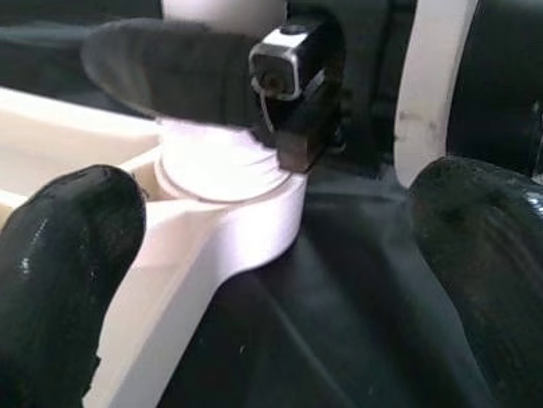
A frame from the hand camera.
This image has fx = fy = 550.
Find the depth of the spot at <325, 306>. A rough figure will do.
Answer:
8 inches
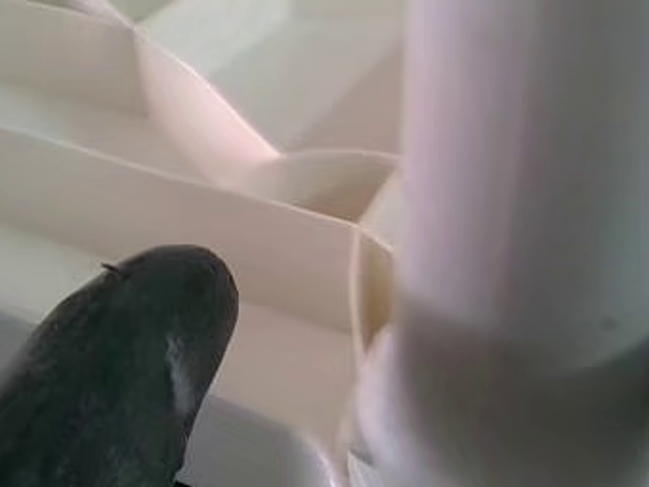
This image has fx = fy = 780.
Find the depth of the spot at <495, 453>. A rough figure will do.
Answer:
3 inches
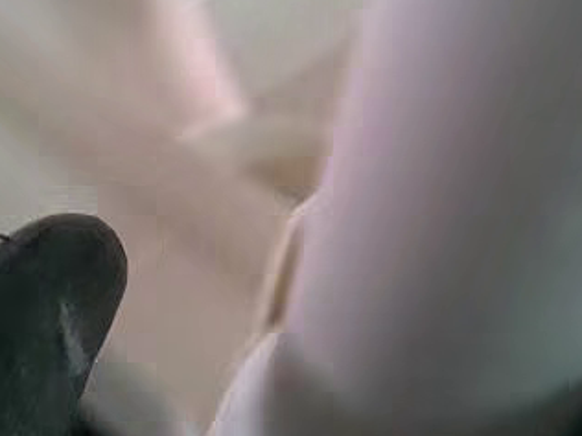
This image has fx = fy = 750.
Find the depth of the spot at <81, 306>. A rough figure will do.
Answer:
3 inches
